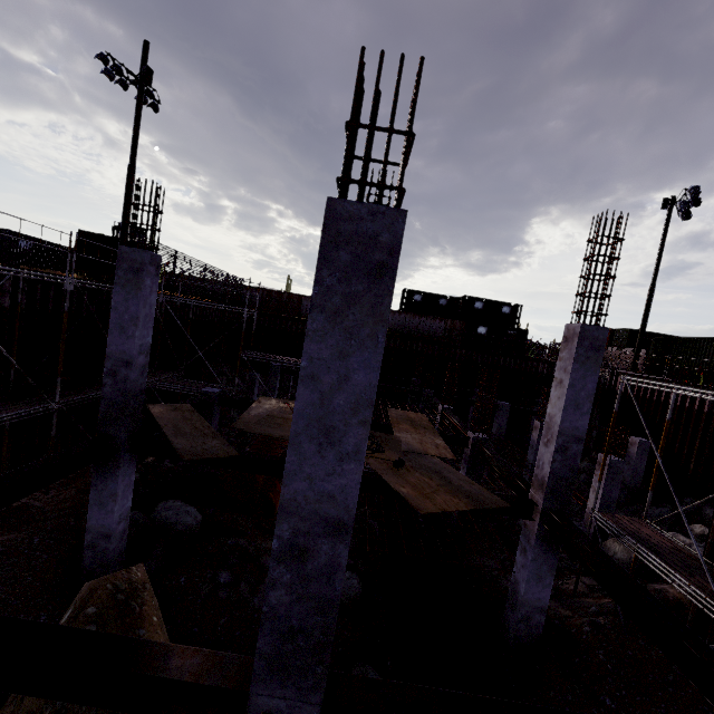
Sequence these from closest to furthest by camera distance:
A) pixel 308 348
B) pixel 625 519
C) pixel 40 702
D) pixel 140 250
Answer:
pixel 308 348 < pixel 40 702 < pixel 140 250 < pixel 625 519

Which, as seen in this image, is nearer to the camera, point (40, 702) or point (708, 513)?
point (40, 702)

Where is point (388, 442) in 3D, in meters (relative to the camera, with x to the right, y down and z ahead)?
(0.94, 2.53, 10.59)

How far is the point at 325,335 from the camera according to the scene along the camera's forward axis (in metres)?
2.70

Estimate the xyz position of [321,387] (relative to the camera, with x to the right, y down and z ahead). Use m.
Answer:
(-0.27, 0.23, 2.73)

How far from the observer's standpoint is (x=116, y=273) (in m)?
7.66

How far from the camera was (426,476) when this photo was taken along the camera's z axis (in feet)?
28.1

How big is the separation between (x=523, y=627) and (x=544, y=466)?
12.2ft

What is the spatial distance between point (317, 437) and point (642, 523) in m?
11.7

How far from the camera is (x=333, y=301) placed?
8.80ft

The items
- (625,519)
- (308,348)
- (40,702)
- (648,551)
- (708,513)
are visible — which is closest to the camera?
(308,348)

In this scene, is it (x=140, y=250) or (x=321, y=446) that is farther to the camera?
(x=140, y=250)

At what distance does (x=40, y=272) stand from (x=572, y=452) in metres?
14.6

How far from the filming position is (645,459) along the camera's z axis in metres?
17.9

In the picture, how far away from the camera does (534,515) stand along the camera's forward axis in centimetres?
812

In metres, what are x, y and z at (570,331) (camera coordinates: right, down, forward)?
(4.76, -0.56, 7.95)

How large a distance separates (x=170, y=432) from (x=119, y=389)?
1.53 m

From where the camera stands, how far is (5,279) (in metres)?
10.6

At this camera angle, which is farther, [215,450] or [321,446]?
[215,450]

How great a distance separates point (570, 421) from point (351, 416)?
693 centimetres

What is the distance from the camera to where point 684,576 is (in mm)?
7648

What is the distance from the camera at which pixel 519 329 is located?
34.5 m

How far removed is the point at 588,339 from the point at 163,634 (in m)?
9.70
